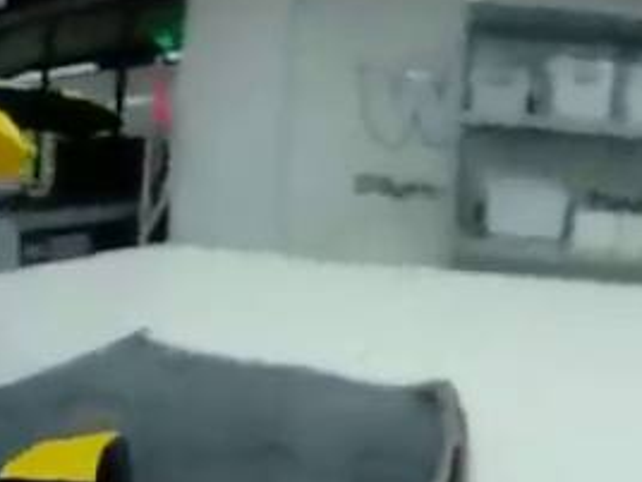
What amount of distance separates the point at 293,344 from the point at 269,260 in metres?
0.595

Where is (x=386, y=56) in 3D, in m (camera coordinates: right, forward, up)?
(0.353, 2.706, 1.038)

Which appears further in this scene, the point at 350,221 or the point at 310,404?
the point at 350,221

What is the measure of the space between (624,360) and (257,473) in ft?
1.454

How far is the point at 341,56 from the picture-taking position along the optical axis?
2.762 meters

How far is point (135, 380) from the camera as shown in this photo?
422mm

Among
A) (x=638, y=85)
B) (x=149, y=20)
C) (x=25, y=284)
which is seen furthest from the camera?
(x=149, y=20)

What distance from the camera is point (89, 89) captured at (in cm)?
380.1

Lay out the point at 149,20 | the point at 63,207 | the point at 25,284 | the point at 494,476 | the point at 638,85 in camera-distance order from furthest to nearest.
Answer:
the point at 149,20 > the point at 63,207 > the point at 638,85 > the point at 25,284 > the point at 494,476

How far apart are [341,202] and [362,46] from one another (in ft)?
2.954

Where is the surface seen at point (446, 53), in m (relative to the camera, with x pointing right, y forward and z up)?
(0.681, 2.624, 1.042)

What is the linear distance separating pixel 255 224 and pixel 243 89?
0.755 m

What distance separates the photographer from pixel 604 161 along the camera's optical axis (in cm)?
242.1

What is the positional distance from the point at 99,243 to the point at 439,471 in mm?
2652

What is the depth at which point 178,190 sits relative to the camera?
2.893 metres

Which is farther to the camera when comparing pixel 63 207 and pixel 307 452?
pixel 63 207

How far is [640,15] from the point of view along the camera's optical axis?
68.95 inches

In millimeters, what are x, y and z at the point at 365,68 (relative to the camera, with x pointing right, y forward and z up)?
(235, 2740, 971)

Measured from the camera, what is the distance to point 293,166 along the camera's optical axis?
2.879m

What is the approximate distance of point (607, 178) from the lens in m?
2.427

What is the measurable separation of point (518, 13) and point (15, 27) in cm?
452.5

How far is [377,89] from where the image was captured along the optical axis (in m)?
2.739

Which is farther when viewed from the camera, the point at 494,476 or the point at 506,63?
the point at 506,63
